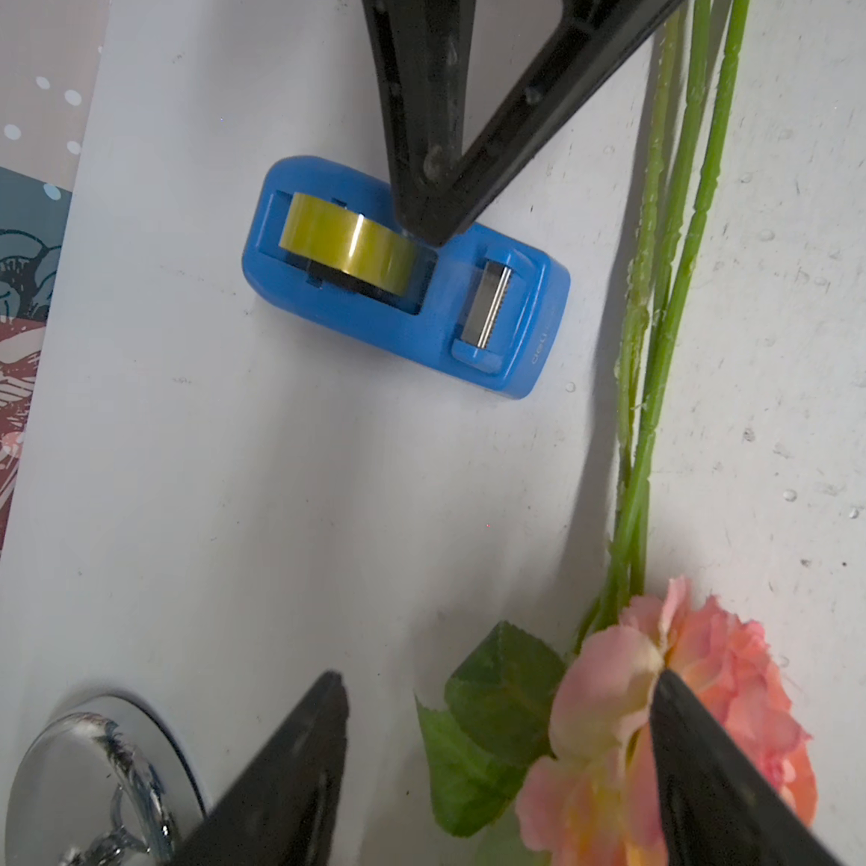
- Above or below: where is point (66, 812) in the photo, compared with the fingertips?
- Below
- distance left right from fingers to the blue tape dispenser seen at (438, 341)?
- Left 0.020 m
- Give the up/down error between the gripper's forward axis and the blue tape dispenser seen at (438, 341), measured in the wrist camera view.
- Up 0.026 m
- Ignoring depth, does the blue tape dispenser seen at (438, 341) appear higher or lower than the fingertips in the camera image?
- Higher
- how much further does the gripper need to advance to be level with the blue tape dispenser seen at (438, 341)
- 0.110 m
